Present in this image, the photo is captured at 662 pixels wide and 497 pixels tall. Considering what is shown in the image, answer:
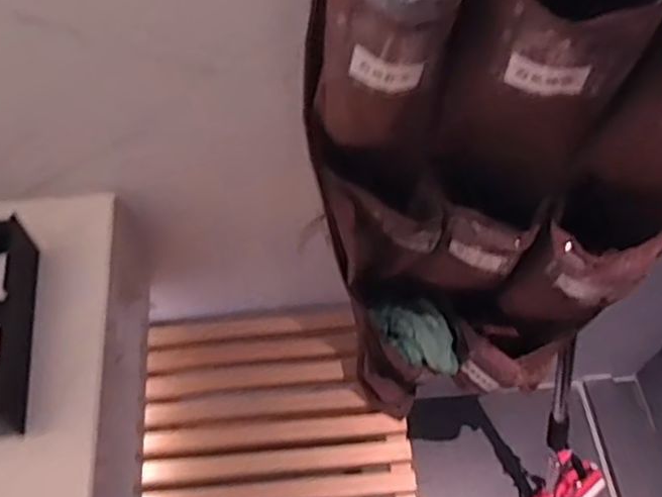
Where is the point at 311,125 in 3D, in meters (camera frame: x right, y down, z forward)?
(-0.020, -0.110, 0.615)

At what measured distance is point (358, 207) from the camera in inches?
26.87

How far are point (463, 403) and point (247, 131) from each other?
3.114ft

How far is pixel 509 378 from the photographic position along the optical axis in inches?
34.79

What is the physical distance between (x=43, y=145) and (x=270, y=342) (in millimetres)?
466

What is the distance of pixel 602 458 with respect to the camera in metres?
1.390

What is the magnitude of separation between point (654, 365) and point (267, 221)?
1.077 m

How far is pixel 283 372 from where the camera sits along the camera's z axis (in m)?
1.035

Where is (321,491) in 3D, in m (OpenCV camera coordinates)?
(-0.017, 0.360, 0.957)

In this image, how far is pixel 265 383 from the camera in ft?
3.400

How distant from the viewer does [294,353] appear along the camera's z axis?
1.033 m

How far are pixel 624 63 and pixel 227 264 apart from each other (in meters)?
0.622

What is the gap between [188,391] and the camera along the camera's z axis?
1.006 meters

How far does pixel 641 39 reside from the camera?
0.442 metres

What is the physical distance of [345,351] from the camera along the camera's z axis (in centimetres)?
102.4

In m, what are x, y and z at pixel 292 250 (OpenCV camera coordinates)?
(-0.057, 0.005, 0.916)

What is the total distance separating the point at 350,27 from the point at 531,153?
25.5 centimetres

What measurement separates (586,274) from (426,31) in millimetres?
317
